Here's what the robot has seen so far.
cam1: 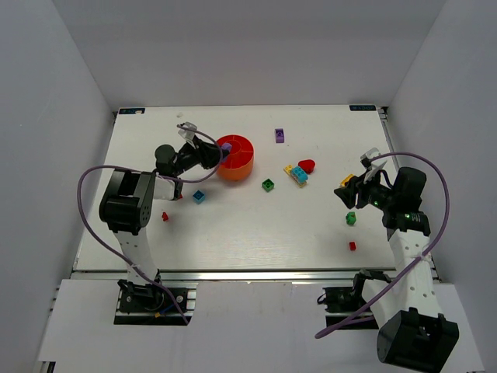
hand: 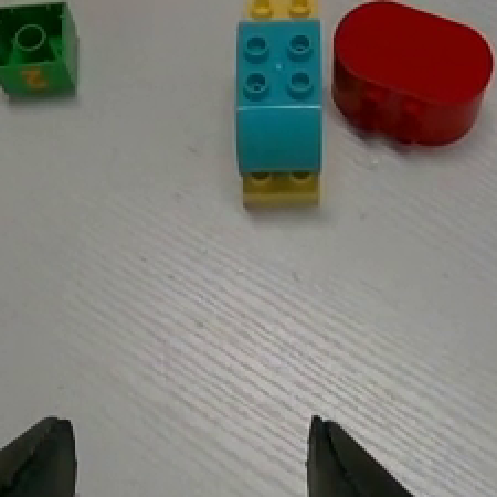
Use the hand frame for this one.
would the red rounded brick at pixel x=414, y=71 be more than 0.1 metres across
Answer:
No
